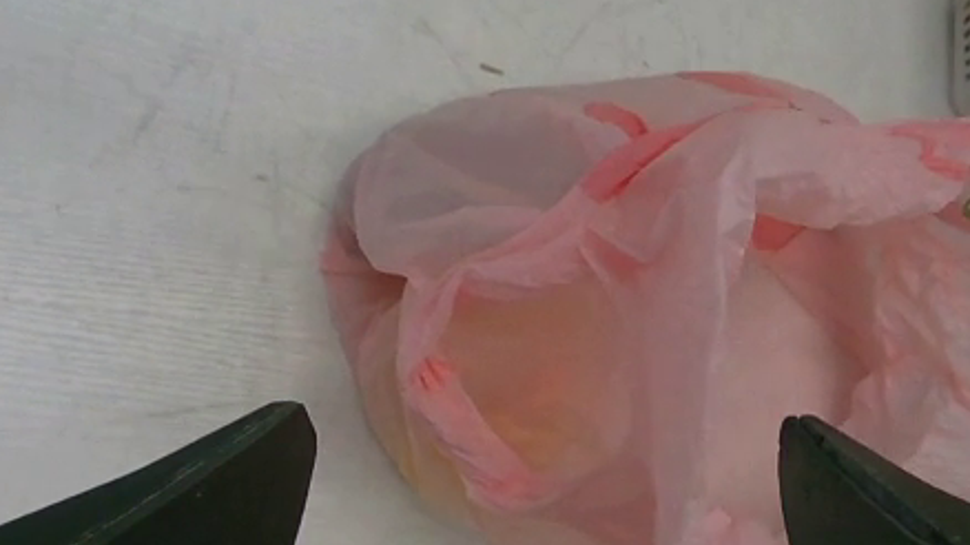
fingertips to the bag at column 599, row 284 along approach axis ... 8.5 cm.
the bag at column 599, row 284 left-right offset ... Right by 1.2 cm.
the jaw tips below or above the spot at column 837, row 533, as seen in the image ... Above.
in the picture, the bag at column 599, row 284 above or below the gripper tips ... Above.
